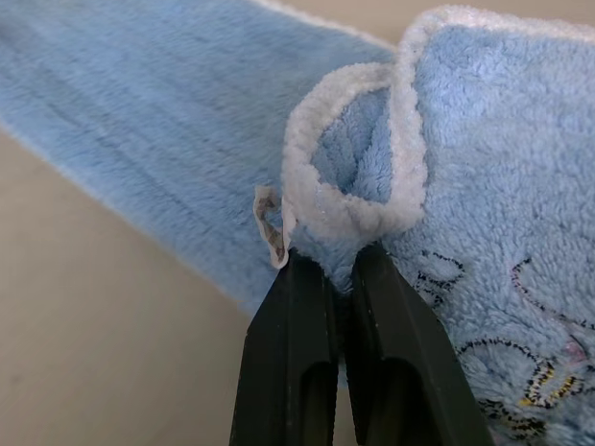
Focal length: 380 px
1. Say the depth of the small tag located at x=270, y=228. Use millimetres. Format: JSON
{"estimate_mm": 95}
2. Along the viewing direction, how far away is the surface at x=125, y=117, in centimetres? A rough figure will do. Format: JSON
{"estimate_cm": 14}
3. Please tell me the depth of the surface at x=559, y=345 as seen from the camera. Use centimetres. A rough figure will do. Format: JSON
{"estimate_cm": 7}
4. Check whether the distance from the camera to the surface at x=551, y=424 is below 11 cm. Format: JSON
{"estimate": true}
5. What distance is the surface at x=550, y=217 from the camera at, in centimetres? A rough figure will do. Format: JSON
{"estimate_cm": 9}
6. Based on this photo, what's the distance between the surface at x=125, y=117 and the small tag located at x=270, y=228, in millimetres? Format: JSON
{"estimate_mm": 81}
